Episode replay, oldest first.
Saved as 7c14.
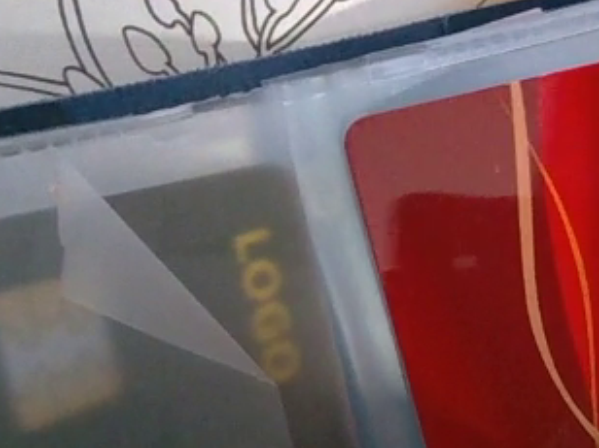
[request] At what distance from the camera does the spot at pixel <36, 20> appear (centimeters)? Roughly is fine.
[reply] Roughly 9cm.
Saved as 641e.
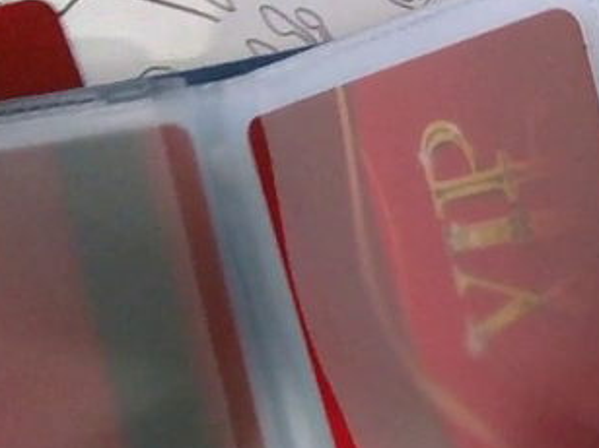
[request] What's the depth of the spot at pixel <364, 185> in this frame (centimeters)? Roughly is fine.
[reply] Roughly 11cm.
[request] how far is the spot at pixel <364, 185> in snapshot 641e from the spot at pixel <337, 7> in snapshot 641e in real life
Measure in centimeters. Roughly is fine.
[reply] Roughly 4cm.
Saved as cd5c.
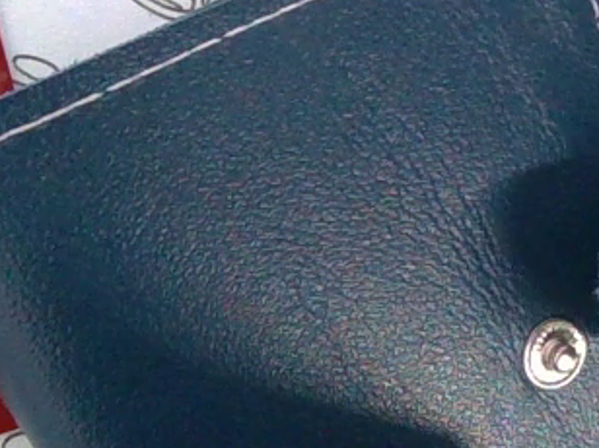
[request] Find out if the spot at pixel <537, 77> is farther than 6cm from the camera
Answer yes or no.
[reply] Yes.
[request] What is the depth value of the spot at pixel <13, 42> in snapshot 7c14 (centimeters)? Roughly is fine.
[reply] Roughly 9cm.
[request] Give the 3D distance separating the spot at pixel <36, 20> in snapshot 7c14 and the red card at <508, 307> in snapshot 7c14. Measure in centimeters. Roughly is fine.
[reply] Roughly 6cm.
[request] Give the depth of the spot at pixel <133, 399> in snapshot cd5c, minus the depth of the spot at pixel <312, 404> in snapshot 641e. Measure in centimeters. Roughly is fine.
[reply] -4cm.
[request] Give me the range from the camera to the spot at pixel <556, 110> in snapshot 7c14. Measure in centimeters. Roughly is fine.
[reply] Roughly 9cm.
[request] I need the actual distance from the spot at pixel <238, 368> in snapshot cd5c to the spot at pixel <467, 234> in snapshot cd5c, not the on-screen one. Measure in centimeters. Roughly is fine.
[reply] Roughly 3cm.
